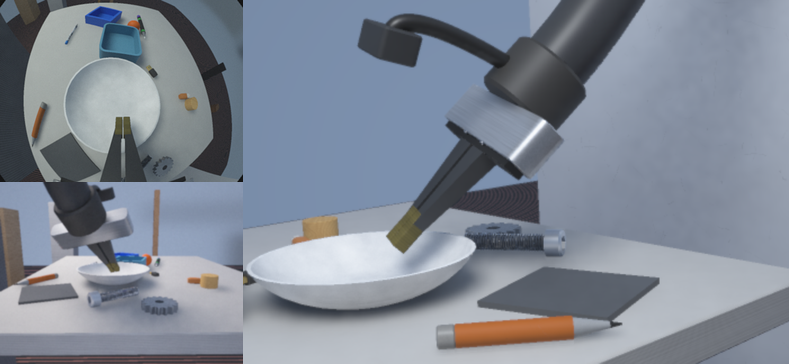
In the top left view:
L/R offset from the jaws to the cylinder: Right by 7.1 inches.
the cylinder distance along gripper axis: 1.9 inches.
